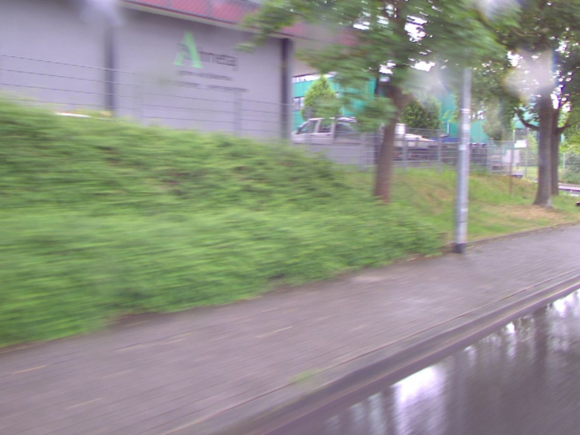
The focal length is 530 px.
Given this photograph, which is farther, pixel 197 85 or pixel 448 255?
pixel 197 85

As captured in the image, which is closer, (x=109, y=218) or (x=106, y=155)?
(x=109, y=218)

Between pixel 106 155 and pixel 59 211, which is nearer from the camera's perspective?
pixel 59 211

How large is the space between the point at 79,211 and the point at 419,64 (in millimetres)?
5021

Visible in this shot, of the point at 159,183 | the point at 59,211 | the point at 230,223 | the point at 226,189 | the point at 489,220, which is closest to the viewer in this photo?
the point at 59,211

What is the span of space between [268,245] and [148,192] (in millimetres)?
1704

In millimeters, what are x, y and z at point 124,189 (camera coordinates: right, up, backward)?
(-2061, 332, -6440)

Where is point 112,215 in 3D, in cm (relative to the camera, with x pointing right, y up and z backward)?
(-202, 2, -590)

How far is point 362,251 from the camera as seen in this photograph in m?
7.59

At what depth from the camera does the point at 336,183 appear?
10647 millimetres

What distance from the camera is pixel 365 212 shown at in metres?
8.45

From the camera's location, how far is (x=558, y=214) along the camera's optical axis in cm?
1540

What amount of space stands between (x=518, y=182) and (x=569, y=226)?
32.3 ft

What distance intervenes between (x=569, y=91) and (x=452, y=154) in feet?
30.8

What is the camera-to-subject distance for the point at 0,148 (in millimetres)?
5606

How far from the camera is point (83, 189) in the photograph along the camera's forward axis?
5950 millimetres

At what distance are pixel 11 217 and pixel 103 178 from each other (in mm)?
1502

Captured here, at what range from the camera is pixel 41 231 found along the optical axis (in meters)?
4.51

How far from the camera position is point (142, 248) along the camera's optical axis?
5056mm

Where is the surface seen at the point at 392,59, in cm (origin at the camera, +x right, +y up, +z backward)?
(131, 197, -701)

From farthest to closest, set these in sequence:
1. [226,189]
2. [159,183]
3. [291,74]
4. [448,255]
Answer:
[291,74] > [448,255] > [226,189] > [159,183]

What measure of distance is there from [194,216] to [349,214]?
2.34 m

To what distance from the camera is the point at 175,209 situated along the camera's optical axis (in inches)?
269
